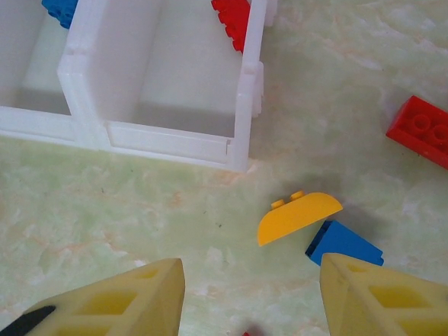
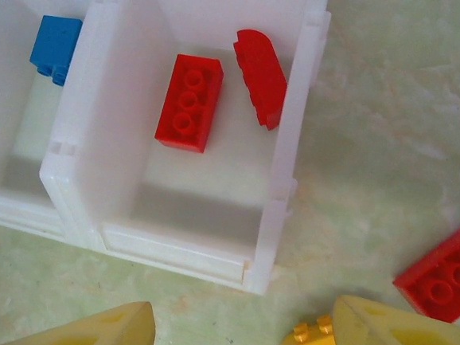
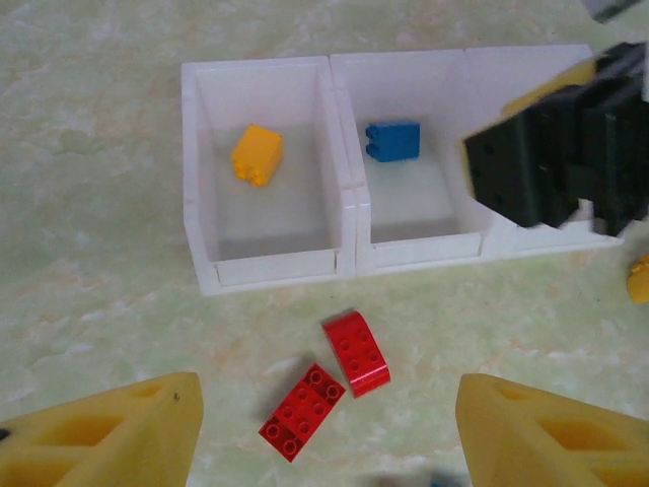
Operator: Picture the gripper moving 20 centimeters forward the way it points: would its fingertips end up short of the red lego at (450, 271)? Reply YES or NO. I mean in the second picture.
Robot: NO.
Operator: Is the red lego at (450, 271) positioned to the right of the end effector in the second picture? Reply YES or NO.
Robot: YES.
